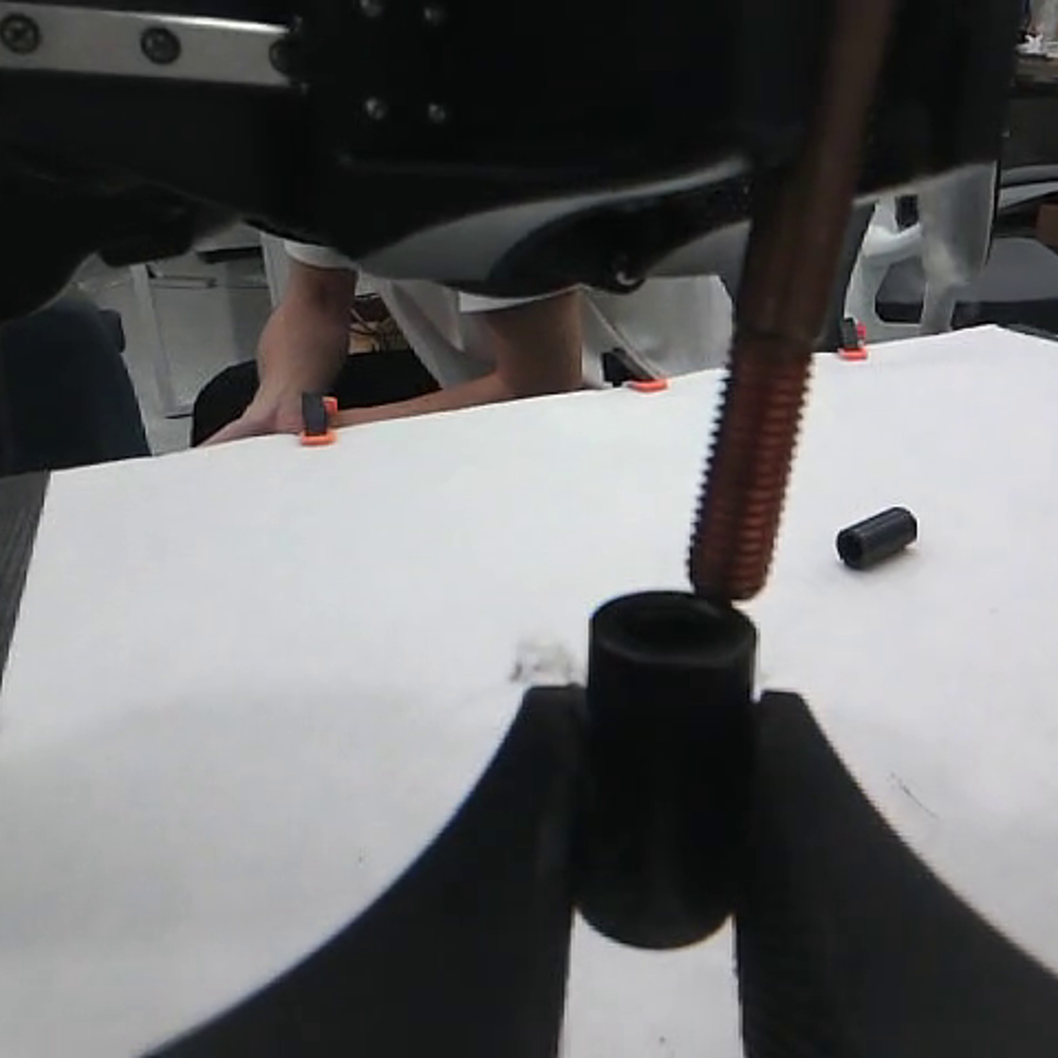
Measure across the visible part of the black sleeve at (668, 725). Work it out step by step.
Real size: about 3.5 cm
Endpoints: (652, 949), (678, 591)
Apparent size = sqrt((678 - 652)^2 + (949 - 591)^2) = 359 px
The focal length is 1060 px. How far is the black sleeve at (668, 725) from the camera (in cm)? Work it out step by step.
Depth = focal length * real size / apparent size = 1060 * 3.5 / 359 = 10.3 cm
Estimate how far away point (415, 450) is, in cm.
57.4
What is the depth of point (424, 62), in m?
0.123
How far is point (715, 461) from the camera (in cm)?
10.8
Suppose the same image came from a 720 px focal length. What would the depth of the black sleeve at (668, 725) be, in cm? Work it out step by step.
Depth = focal length * real size / apparent size = 720 * 3.5 / 359 = 7.0 cm
